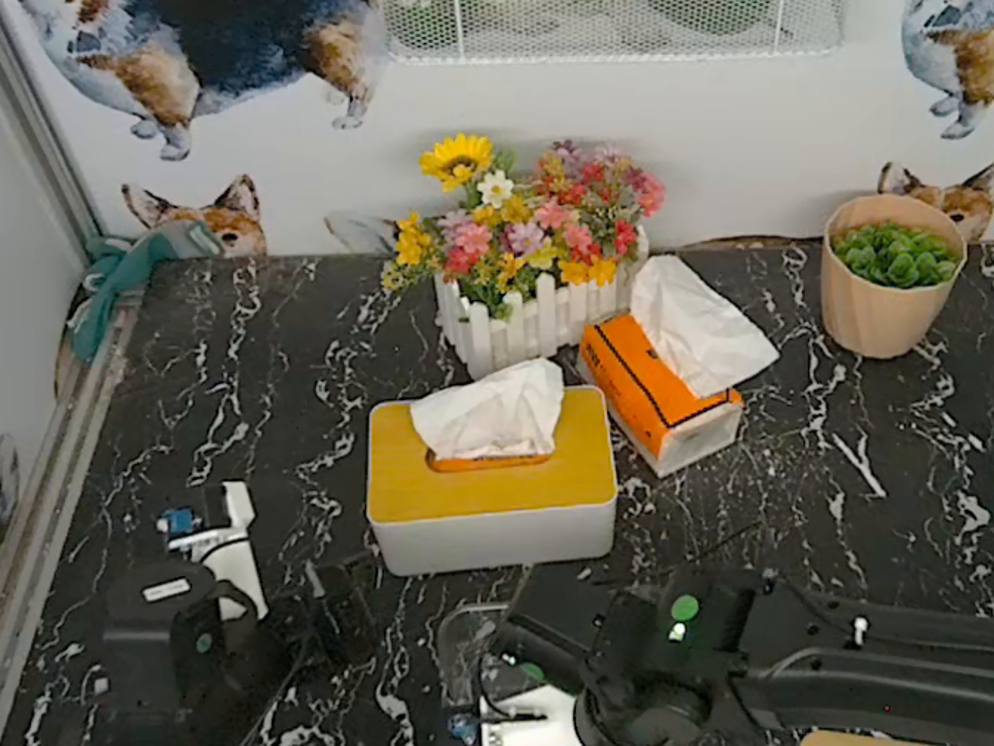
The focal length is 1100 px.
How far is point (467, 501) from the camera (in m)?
0.930
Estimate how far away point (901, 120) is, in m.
1.157
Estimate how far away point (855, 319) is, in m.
1.095
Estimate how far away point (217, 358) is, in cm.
116.1
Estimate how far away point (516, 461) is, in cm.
96.7
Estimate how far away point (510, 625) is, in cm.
62.9
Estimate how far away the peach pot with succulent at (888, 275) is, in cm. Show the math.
Physical size ~ 12.5 cm
Endpoints: (821, 275), (956, 275)
Size in pixels = 956 - 821 = 135 px
Distance from the camera = focal length * physical size / size in pixels = 1100 * 12.5 / 135 = 101.9 cm
